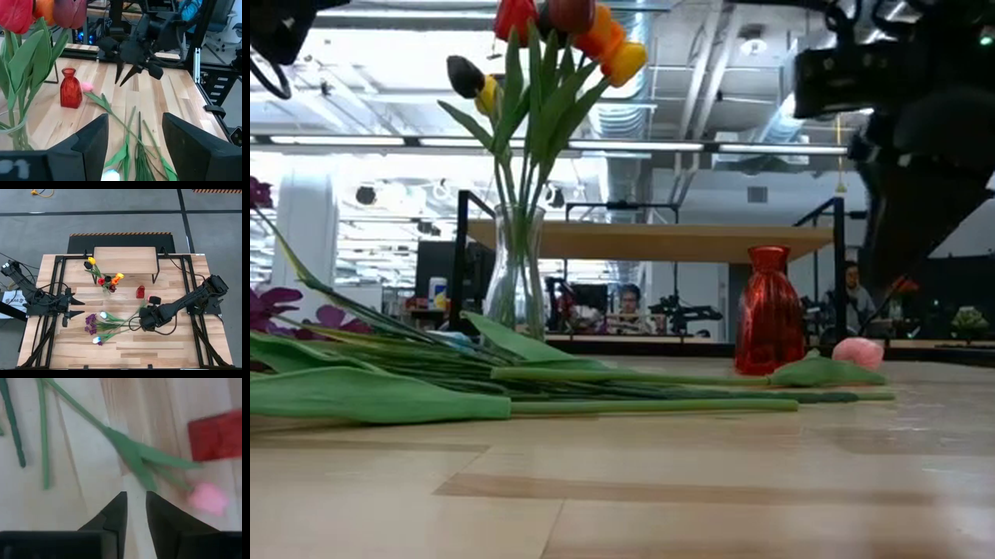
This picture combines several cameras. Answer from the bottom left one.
Measured against the claw, the pink tulip at (207, 498) lies right.
To be level with the pink tulip at (207, 498), the gripper must still advance 7 centimetres.
In the end effector frame, the vertical misalignment between the approach axis and the pink tulip at (207, 498) is 4 centimetres down.
